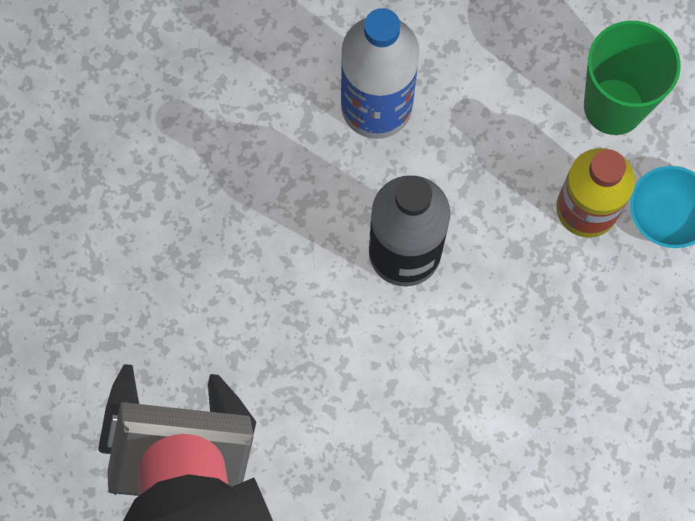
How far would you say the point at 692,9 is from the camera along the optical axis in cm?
155.9

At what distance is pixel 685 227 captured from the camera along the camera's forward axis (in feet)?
4.909

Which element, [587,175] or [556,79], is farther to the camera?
[556,79]

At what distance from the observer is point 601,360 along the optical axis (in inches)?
57.74

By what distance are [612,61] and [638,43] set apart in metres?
0.040

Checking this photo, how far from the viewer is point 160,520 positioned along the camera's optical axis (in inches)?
36.13

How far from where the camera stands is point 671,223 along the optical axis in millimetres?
1497

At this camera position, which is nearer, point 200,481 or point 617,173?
point 200,481

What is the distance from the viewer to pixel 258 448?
1.443 metres

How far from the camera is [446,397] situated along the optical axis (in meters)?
1.457

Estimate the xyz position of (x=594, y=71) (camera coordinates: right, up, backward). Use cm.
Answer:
(22.9, 17.5, -149.7)

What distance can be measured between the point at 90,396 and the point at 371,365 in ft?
0.836

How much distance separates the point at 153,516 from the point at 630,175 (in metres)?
0.639

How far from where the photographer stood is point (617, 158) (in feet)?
4.563

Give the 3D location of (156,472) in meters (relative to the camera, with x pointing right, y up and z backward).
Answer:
(-0.119, -0.131, -1.001)

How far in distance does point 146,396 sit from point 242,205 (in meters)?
0.198

